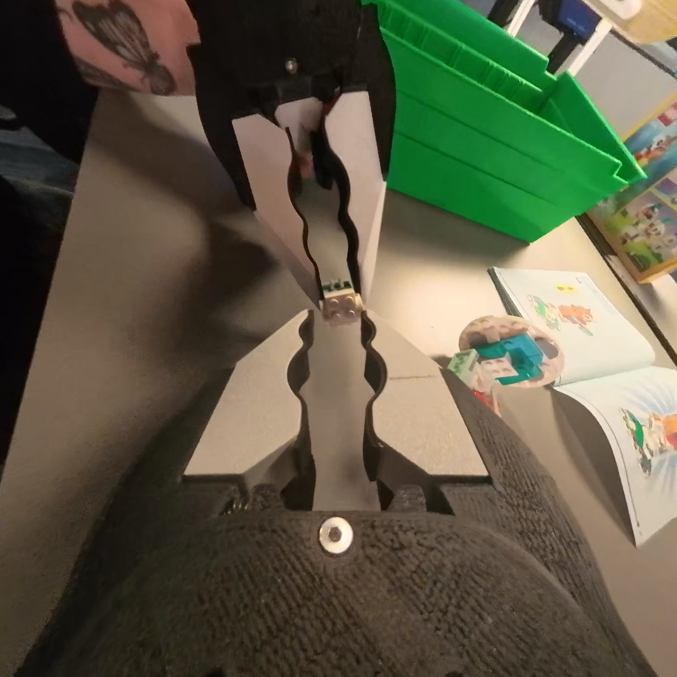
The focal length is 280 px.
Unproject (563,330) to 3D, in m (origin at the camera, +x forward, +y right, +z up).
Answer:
(0.271, 0.215, 0.008)

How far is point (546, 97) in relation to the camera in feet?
1.194

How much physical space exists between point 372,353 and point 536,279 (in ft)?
0.982

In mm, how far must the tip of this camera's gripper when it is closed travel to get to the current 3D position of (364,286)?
24

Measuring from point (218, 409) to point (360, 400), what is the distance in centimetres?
11.2

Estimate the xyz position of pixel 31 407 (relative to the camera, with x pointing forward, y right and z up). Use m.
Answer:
(0.124, -0.134, -0.030)

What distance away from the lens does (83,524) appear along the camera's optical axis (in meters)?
0.114

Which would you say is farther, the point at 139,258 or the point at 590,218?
the point at 590,218

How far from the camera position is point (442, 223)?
0.978 ft

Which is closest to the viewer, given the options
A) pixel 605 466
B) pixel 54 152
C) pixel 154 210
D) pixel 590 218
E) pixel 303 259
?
pixel 303 259

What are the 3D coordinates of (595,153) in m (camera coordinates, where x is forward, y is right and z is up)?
(0.237, 0.214, 0.154)

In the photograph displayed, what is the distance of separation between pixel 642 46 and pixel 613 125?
0.588 metres

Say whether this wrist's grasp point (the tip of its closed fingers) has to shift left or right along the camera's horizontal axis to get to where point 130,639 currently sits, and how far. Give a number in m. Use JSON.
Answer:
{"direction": "left", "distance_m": 0.029}

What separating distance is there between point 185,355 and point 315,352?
7.4 centimetres

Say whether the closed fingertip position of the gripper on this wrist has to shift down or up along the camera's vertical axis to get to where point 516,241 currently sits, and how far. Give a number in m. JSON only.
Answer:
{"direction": "up", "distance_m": 0.102}

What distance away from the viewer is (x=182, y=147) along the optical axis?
0.219m

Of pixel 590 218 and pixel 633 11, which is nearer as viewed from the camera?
pixel 633 11

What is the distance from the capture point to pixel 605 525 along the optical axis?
20.1 centimetres

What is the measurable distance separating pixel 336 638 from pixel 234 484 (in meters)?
0.034

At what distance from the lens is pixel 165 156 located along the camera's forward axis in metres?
0.210

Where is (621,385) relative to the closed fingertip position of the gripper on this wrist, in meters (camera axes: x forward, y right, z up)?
(0.101, 0.254, -0.056)

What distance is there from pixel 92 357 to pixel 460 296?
10.39 inches

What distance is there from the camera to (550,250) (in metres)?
0.355

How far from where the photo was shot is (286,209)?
14.6 cm

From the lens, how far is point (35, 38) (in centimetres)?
18.1

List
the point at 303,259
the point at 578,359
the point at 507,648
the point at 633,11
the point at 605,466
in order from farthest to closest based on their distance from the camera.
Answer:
the point at 633,11 → the point at 578,359 → the point at 605,466 → the point at 303,259 → the point at 507,648

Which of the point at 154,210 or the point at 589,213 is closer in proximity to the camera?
the point at 154,210
